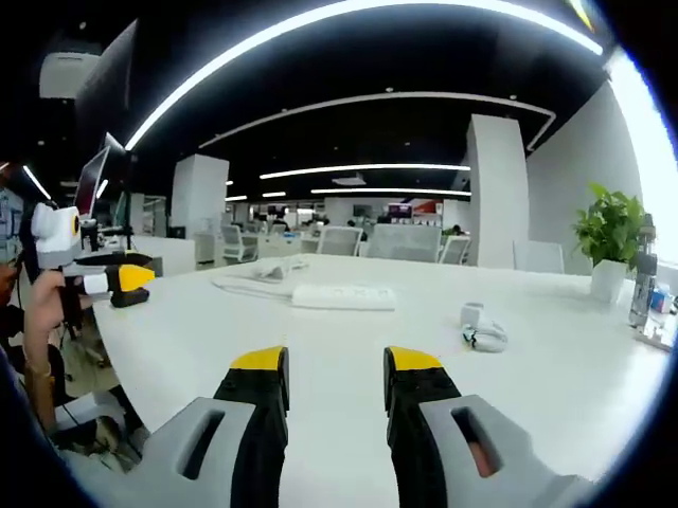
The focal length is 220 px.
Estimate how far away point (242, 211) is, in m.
4.827
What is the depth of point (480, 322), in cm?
29.4
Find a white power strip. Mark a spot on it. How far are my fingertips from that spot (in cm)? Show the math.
Where the fingertips would meet: pixel (356, 345), depth ~ 12.8 cm
White power strip: pixel (307, 295), depth ~ 42.3 cm
Ahead = object depth - fingertip depth = 42.3 - 12.8 = 29.5 cm
Right of the fingertips ~ -6.9 cm
Down from the fingertips ~ 2.4 cm
Total distance = sqrt(ahead**2 + right**2 + down**2) = sqrt(29.5**2 + (-6.9)**2 + 2.4**2) = 30.4 cm
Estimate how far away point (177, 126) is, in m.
2.716
